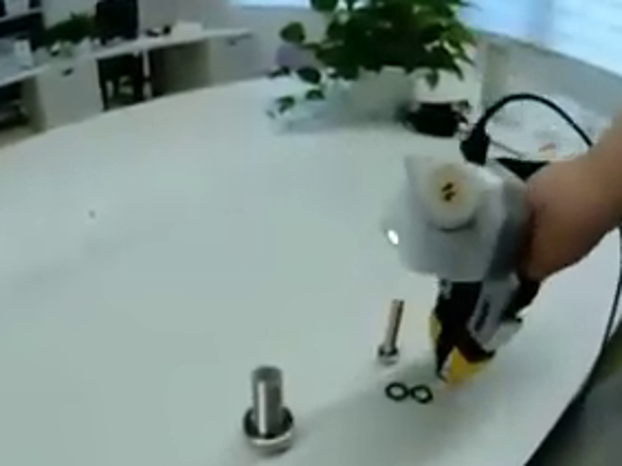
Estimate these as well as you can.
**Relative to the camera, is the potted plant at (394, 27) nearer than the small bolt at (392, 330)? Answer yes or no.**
no

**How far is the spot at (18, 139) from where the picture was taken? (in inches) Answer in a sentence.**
Looking through the camera, the spot at (18, 139) is about 133.5 inches away.

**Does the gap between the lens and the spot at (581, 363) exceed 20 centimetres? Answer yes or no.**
yes

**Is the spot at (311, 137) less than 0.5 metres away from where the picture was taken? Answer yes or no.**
no

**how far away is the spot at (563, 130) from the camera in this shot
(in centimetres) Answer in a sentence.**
The camera is separated from the spot at (563, 130) by 119.5 centimetres.

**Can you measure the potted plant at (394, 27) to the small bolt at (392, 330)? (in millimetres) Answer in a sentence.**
The actual distance between the potted plant at (394, 27) and the small bolt at (392, 330) is close to 735 millimetres.

